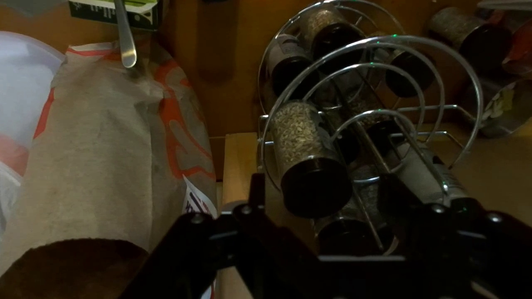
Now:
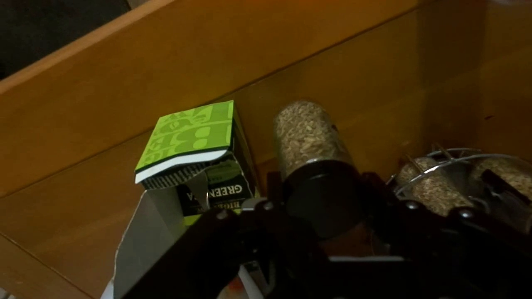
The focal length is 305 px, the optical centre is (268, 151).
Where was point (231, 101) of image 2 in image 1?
out of view
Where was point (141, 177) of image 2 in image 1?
out of view
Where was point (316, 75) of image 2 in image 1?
out of view
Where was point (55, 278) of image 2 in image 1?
out of view
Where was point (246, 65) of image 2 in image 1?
out of view
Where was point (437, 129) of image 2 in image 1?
out of view
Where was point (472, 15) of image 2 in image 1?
out of view
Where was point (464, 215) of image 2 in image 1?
on the gripper
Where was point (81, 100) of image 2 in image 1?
out of view
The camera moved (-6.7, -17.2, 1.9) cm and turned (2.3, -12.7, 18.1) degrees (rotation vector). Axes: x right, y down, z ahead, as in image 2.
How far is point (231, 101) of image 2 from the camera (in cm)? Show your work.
Match in image 1: out of view, so can't triangulate
Estimated depth ~ 26.5 cm
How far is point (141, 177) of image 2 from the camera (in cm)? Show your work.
Match in image 1: out of view, so can't triangulate
Estimated depth ~ 19.8 cm
